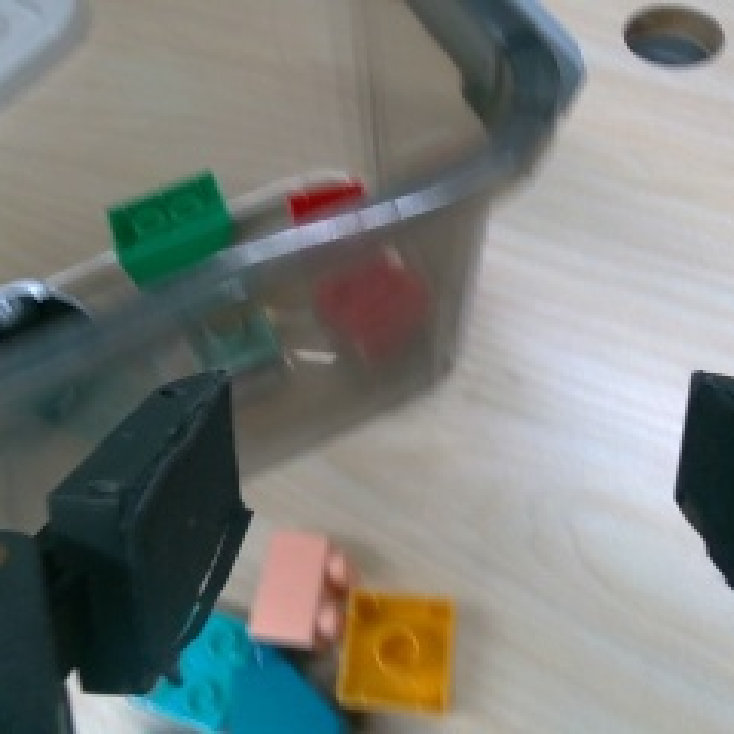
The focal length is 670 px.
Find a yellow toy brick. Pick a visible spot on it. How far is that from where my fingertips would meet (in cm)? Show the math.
Where the fingertips would meet: at (452, 405), depth ≈ 11.2 cm
Yellow toy brick: at (399, 640), depth ≈ 19.9 cm
Ahead = object depth − fingertip depth = 19.9 − 11.2 = 8.7 cm
Right of the fingertips ≈ -0.9 cm
Down from the fingertips ≈ 7.6 cm
Total distance = √(ahead² + right² + down²) = √(8.7² + (-0.9)² + 7.6²) = 11.6 cm
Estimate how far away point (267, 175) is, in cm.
31.8
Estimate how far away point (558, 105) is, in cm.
14.4
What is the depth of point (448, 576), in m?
0.225
